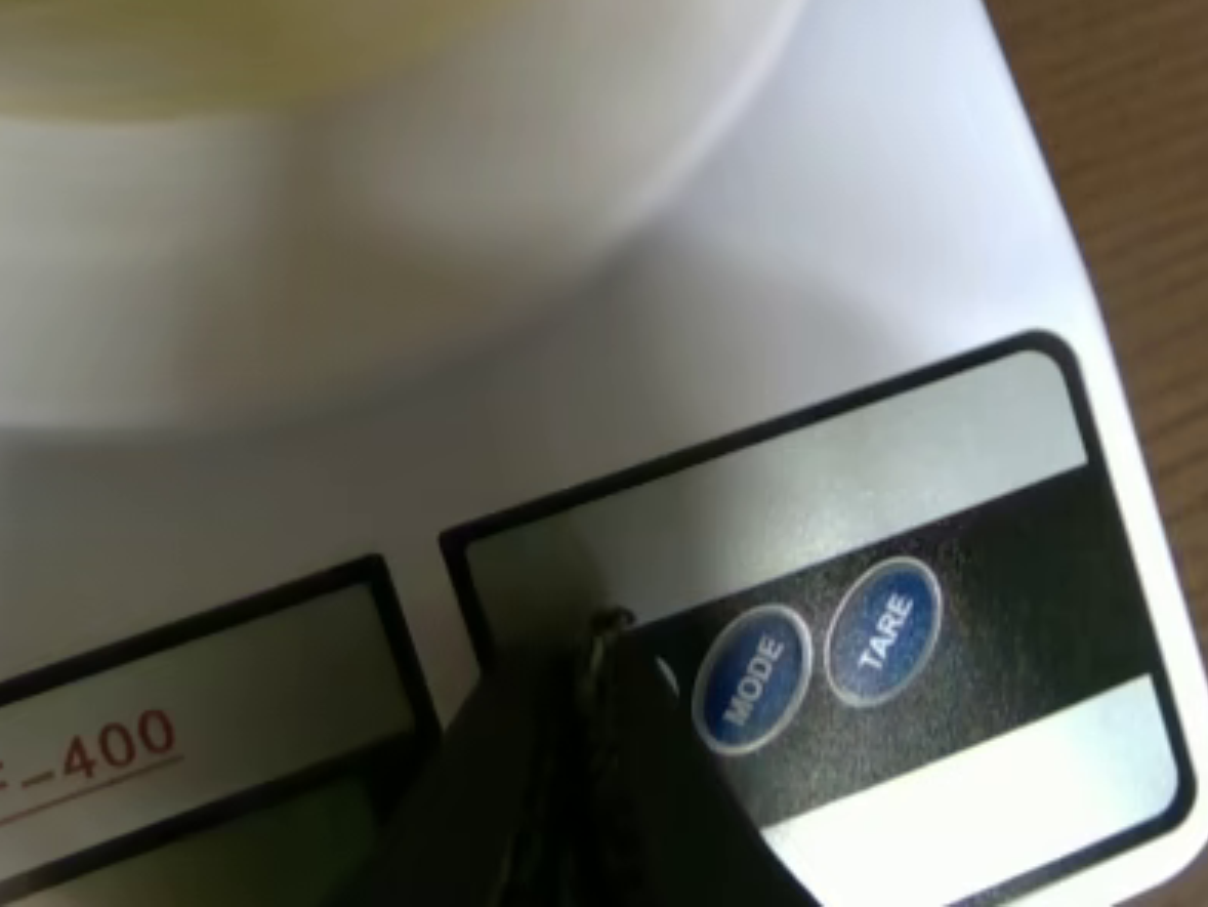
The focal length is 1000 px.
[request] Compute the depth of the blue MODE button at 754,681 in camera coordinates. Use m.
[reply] The camera is 0.099 m from the blue MODE button at 754,681.
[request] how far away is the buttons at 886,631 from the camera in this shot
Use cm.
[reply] I'd estimate 10.1 cm.
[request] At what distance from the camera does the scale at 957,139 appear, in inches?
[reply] Roughly 4.1 in.
